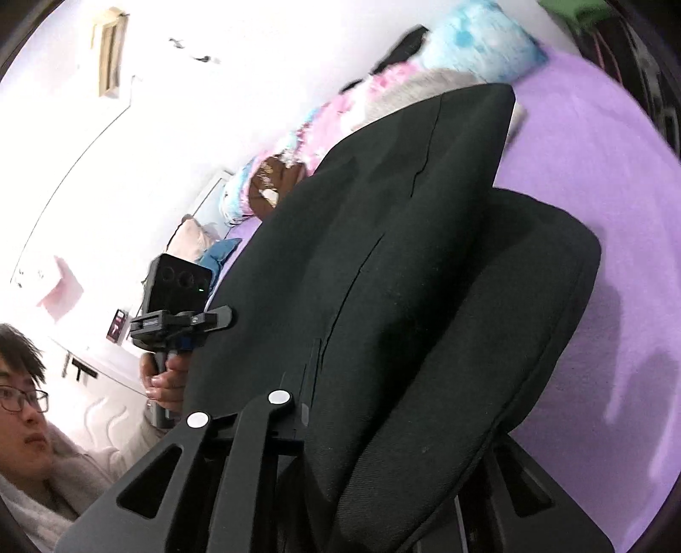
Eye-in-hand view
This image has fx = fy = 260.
Input: How far away from the viewer does the surface at (494, 425) sit (mm)? Roughly is fine.
Output: 60 millimetres.
Input: Depth reading at the surface at (313, 127) (mm)? Roughly is fine.
Output: 947 millimetres.
Input: Which has the lower depth value, the surface at (241, 228) or the surface at (344, 129)?
Output: The surface at (344, 129).
